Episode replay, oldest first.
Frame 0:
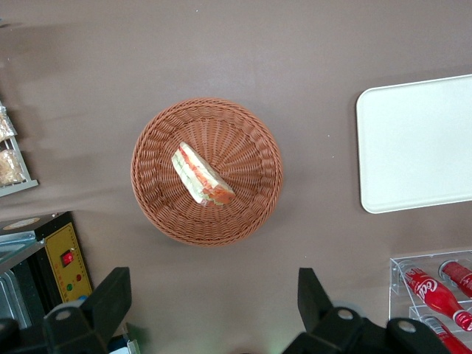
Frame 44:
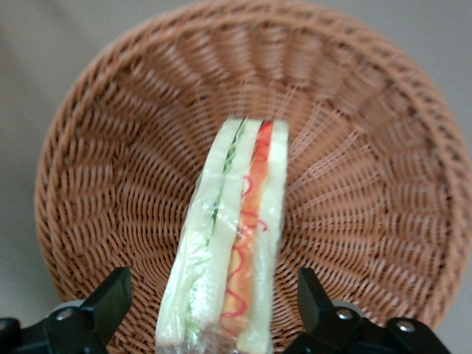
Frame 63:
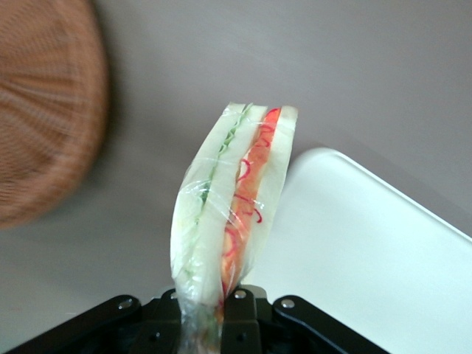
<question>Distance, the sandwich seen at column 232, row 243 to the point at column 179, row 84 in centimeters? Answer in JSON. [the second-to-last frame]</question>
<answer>{"result_cm": 12.6}</answer>
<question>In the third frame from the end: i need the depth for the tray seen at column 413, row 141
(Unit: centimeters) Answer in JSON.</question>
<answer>{"result_cm": 59.6}</answer>
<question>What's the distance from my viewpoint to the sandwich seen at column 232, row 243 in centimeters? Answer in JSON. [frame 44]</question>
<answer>{"result_cm": 14.4}</answer>
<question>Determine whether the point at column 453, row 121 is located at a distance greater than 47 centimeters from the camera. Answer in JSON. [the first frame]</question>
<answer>{"result": true}</answer>
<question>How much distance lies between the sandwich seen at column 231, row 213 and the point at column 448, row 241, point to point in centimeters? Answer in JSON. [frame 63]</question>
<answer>{"result_cm": 30.2}</answer>
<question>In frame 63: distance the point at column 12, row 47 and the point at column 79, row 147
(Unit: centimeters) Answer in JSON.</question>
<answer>{"result_cm": 11.5}</answer>
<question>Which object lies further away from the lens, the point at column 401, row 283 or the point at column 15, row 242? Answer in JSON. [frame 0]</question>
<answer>{"result": "point at column 401, row 283"}</answer>
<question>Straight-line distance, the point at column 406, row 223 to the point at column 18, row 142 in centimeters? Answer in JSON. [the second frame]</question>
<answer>{"result_cm": 32.7}</answer>
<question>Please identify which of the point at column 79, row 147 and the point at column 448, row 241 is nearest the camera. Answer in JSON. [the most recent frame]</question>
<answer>{"result": "point at column 79, row 147"}</answer>
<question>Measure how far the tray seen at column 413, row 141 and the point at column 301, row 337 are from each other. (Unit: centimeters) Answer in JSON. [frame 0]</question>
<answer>{"result_cm": 63.2}</answer>
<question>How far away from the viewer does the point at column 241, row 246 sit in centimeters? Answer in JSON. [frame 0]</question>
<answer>{"result_cm": 64.5}</answer>
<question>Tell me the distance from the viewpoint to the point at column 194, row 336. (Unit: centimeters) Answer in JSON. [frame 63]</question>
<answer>{"result_cm": 10.7}</answer>
